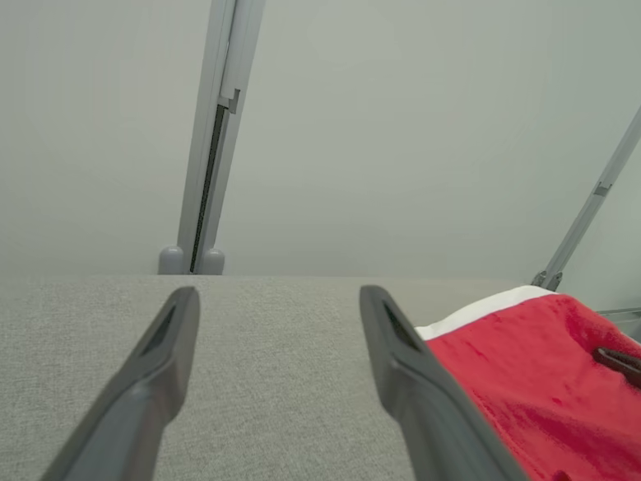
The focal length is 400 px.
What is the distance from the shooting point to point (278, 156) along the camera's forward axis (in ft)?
2.20

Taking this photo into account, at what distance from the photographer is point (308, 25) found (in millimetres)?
600

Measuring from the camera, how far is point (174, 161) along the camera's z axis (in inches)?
23.44

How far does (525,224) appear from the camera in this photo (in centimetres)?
104.5

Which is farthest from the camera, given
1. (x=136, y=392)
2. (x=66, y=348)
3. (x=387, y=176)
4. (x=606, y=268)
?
(x=606, y=268)

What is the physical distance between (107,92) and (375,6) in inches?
16.11

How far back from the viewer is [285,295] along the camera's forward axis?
0.37 meters

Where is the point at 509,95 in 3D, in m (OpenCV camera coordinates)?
(0.366, -0.281, 0.830)

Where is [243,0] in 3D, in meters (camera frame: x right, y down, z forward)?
(-0.103, -0.320, 0.549)

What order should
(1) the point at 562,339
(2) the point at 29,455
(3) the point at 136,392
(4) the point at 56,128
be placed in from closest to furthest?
(3) the point at 136,392 < (2) the point at 29,455 < (1) the point at 562,339 < (4) the point at 56,128

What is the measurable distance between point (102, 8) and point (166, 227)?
0.994 feet

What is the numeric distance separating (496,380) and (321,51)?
1.739 ft

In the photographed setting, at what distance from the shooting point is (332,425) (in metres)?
0.23

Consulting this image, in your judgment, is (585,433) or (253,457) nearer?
(253,457)

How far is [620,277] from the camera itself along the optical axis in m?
1.34

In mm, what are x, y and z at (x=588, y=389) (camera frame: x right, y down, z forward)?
(174, 97, 267)

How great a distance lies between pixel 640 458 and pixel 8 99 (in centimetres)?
67.4

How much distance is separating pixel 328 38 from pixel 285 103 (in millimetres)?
112

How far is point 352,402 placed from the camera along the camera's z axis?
0.815ft

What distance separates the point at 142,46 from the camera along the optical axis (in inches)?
20.22

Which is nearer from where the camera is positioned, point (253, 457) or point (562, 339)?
point (253, 457)

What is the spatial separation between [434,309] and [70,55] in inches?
20.42

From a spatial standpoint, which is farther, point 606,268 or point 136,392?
point 606,268
